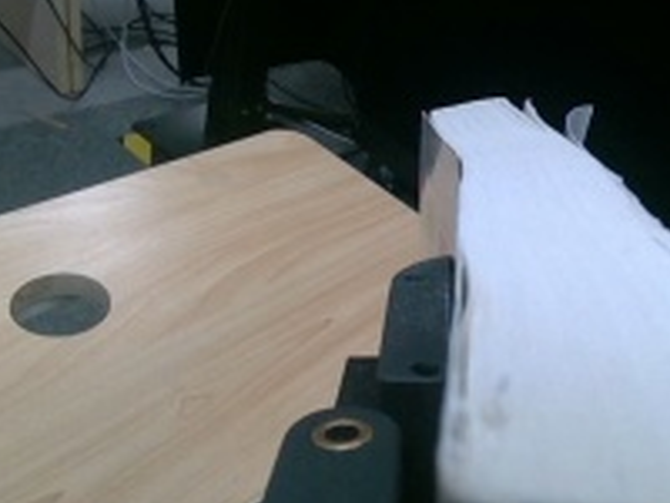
Query: I'd like to know the distance between the point at x=182, y=353 and the point at x=353, y=253. Answer in cm. Answer in JSON.
Result: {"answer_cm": 14.3}
Query: From the camera, how far is the point at x=182, y=353? Answer in cm. Answer in JSON.
Result: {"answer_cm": 41.0}
Query: Depth of the point at x=115, y=192 from the viewer? Answer in cm. Answer in JSON.
Result: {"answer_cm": 50.7}
Query: Next, the distance between the point at x=115, y=192 and the point at x=135, y=98. Answer in cm. Answer in JSON.
Result: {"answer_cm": 132.0}
Query: I want to know how far the point at x=31, y=373 is from the point at x=152, y=102. Answer in cm. Answer in JSON.
Result: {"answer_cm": 145.7}
Query: Depth reading at the point at x=31, y=373? Answer in cm. Answer in JSON.
Result: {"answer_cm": 38.5}
